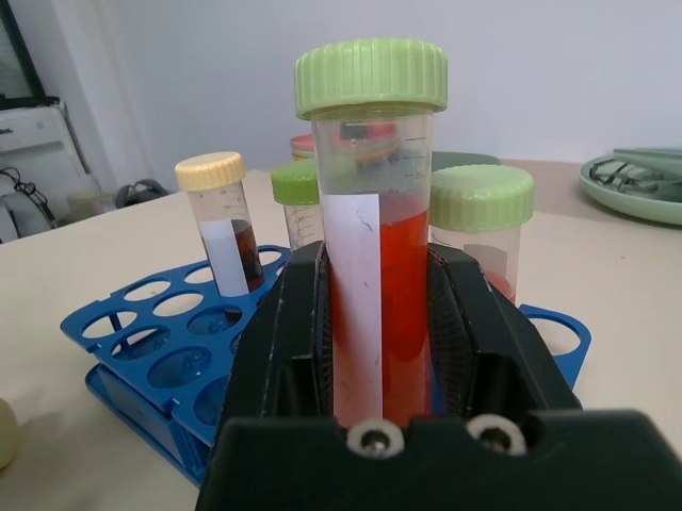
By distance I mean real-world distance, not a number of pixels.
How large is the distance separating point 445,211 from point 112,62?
1347mm

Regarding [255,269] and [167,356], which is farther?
[255,269]

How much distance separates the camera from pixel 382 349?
0.094 metres

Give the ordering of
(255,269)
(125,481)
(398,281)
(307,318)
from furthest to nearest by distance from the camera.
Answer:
(255,269) > (125,481) > (398,281) > (307,318)

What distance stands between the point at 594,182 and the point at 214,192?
373 millimetres

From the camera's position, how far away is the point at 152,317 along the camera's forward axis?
0.717 ft

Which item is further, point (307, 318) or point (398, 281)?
point (398, 281)

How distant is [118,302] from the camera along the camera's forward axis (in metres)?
0.242

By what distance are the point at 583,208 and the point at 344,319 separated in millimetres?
391

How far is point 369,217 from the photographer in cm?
8.6

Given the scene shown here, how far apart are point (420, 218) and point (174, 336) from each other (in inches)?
5.94

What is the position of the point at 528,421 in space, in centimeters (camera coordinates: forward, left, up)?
(6.0, -2.7, -2.4)

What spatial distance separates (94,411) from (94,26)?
1.291 metres

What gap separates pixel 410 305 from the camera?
0.307 ft

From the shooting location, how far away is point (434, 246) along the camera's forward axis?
3.99 inches

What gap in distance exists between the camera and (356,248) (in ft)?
0.291

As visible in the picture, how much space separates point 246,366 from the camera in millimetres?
65

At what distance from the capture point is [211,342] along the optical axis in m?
0.192

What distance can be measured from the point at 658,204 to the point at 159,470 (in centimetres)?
39.6

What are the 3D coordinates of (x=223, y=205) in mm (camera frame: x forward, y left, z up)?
(211, 56, 24)

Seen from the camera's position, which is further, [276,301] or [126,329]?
[126,329]

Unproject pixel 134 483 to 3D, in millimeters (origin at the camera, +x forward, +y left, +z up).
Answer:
(181, 87, -100)

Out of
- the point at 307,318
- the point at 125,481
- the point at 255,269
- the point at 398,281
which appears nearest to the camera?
the point at 307,318
